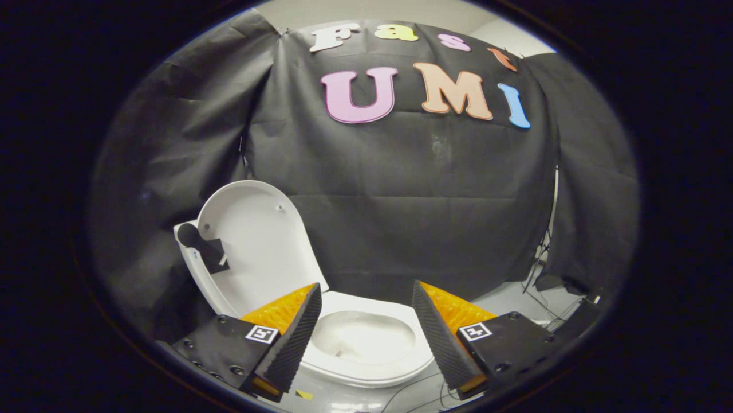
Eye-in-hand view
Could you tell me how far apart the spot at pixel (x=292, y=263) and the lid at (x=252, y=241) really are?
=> 15.5 centimetres
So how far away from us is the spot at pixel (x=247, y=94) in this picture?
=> 48.1 centimetres
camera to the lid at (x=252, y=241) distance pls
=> 38.2 centimetres
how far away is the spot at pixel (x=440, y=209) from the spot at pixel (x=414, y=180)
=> 15.4 centimetres
